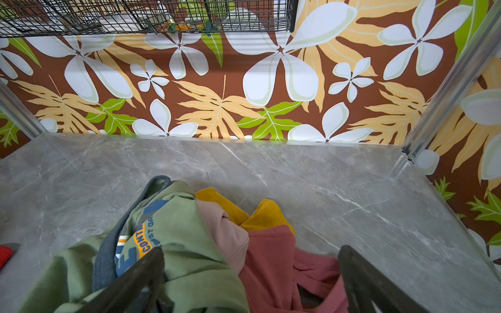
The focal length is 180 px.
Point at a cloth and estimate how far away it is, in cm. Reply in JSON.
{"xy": [230, 236], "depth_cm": 20.7}
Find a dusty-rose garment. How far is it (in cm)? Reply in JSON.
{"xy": [279, 268], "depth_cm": 22.3}
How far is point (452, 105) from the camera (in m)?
0.392
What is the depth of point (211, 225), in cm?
20.7
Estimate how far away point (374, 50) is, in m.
0.370
